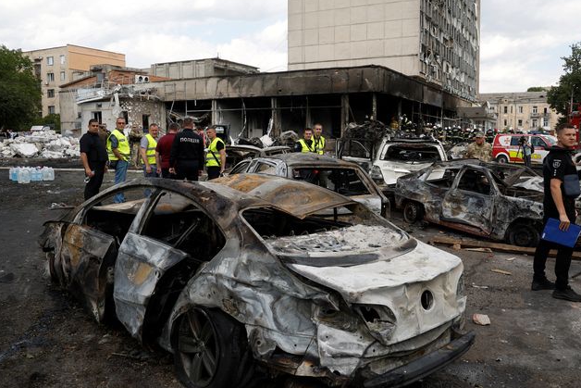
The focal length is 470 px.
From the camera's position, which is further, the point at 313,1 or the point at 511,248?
the point at 313,1

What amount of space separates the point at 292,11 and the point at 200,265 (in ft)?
147

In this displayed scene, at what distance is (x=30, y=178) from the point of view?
53.4 ft

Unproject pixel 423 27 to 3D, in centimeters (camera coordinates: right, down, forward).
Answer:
(1164, -1460, 4013)

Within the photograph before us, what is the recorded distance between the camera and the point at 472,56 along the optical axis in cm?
6460

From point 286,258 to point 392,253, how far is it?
83cm

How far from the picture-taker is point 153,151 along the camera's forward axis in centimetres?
1005

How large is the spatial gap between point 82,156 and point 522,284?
7.40 meters

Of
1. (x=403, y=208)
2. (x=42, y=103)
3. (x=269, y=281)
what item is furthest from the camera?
(x=42, y=103)

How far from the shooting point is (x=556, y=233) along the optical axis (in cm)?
500

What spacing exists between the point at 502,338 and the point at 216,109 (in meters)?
29.5

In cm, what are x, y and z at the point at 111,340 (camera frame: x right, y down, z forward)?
(-151, 124, 411)

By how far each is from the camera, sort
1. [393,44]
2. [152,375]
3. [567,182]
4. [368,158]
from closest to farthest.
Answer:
1. [152,375]
2. [567,182]
3. [368,158]
4. [393,44]

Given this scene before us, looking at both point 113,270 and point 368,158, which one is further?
point 368,158

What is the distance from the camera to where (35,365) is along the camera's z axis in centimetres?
374

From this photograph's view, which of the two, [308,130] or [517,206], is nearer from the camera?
[517,206]

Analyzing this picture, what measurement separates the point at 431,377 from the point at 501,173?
20.1 feet

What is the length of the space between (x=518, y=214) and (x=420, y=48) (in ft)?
117

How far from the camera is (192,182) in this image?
3866 millimetres

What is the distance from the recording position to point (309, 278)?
8.81 feet

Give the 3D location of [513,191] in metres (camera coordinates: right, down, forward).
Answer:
(3.87, -0.05, 7.89)

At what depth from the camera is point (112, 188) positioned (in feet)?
14.8

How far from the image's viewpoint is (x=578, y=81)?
49661mm
